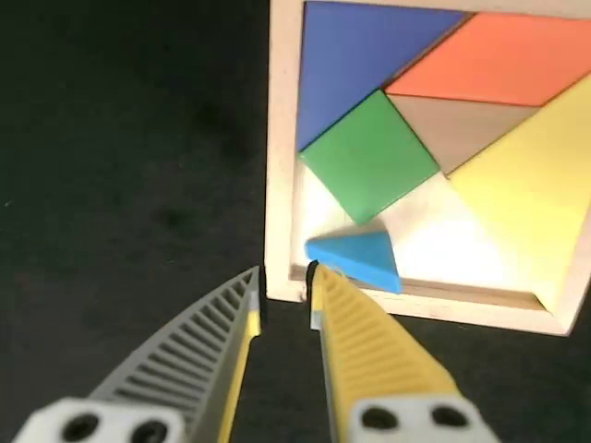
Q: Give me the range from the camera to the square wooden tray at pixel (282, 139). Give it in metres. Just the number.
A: 0.153
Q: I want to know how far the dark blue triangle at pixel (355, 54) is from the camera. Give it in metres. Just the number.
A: 0.139
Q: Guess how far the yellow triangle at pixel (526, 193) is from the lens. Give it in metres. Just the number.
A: 0.151
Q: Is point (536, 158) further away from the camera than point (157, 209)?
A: no
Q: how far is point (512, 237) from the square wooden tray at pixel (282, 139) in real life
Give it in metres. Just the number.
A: 0.094
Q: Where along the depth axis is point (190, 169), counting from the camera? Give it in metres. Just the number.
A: 0.165
